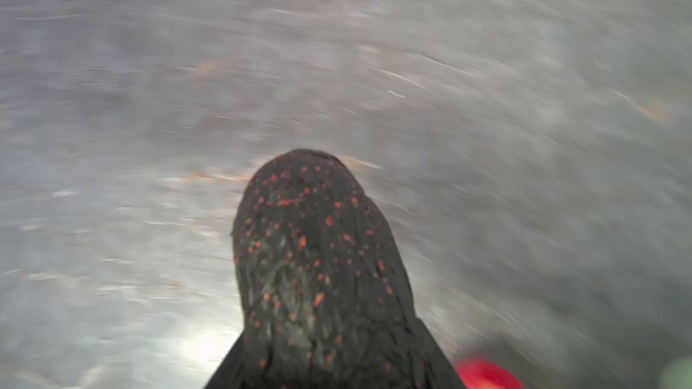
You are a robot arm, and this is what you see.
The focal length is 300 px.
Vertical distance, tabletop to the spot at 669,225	0.0 inches
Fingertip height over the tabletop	5.4 inches
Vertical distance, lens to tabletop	9.5 inches
